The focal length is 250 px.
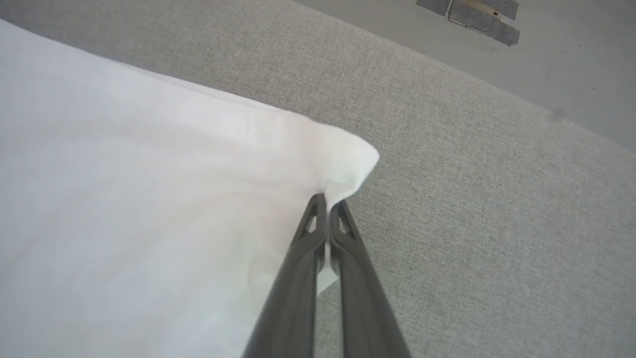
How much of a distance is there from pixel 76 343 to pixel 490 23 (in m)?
0.787

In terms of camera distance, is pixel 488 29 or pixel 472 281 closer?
pixel 472 281

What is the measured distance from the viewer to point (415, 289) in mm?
134

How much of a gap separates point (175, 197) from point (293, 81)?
96 millimetres

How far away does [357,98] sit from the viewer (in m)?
0.149

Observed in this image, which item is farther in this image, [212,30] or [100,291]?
[212,30]

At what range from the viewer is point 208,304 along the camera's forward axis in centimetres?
12.7

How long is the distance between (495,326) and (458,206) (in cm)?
7.1

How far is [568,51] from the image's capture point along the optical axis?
52.9cm

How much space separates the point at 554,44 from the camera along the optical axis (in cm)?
52.9

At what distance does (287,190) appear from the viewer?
0.430ft

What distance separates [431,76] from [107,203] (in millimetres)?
212

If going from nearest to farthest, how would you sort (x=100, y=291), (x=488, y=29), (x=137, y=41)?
(x=100, y=291) → (x=137, y=41) → (x=488, y=29)

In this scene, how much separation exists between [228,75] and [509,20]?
687 mm

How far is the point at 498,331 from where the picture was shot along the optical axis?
135 mm

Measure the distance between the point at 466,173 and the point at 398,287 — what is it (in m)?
0.079

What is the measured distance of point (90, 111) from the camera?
0.142m

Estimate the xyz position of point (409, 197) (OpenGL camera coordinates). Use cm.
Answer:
(5.3, -1.1, -14.1)

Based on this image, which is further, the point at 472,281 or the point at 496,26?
the point at 496,26

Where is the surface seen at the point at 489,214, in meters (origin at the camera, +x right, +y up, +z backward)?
(0.102, -0.022, -0.143)

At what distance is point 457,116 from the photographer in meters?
0.154

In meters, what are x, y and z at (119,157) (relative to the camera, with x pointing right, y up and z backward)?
(-0.116, 0.012, -0.140)

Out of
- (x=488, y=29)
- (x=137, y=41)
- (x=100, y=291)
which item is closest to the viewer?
(x=100, y=291)
